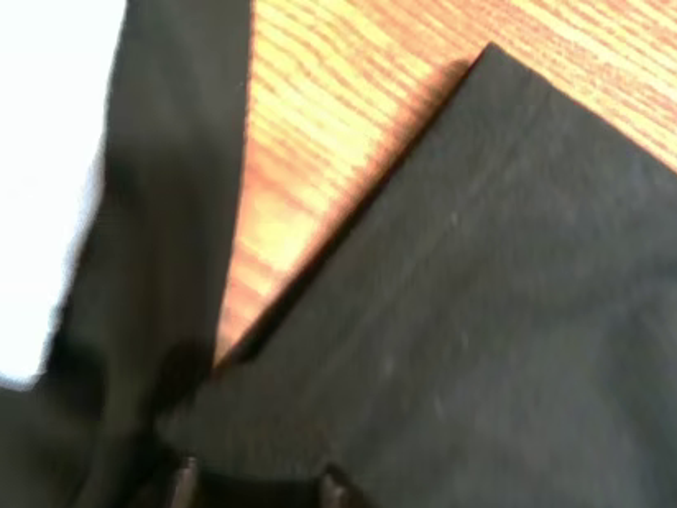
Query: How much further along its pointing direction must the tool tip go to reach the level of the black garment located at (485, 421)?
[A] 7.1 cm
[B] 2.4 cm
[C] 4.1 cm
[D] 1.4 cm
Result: C
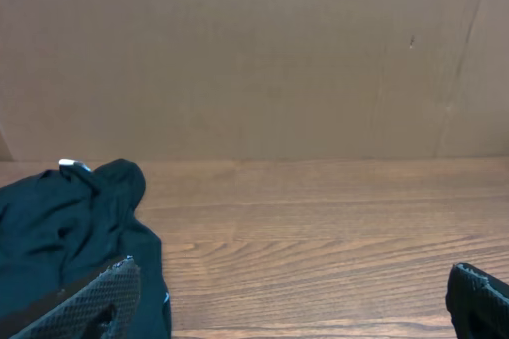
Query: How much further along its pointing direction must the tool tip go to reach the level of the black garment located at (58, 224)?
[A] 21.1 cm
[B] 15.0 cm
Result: A
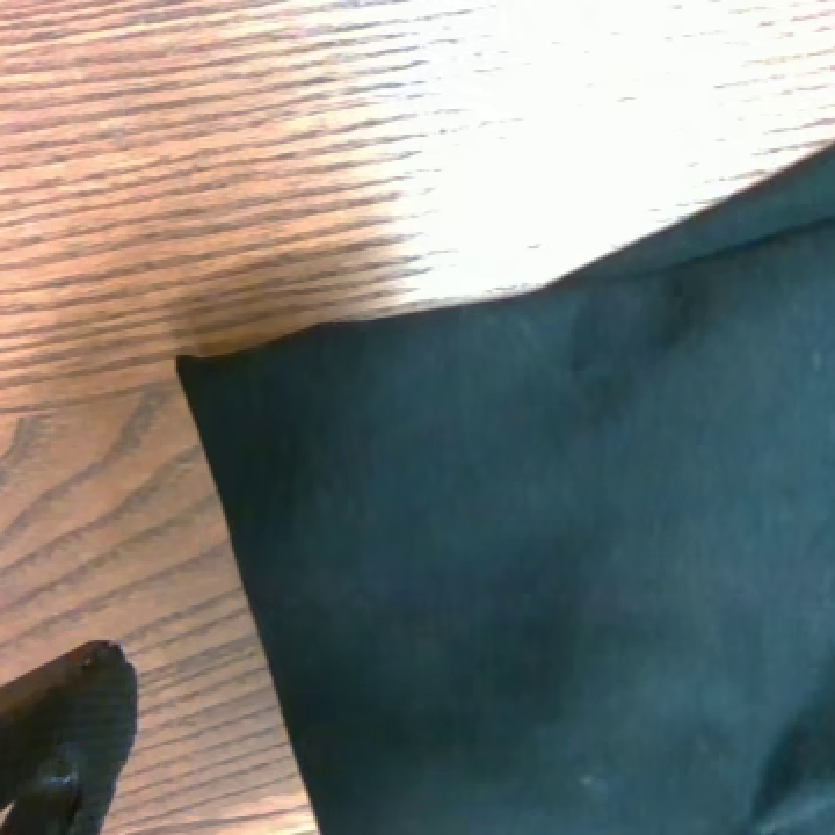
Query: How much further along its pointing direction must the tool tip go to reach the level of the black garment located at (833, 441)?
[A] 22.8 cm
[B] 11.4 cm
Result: B
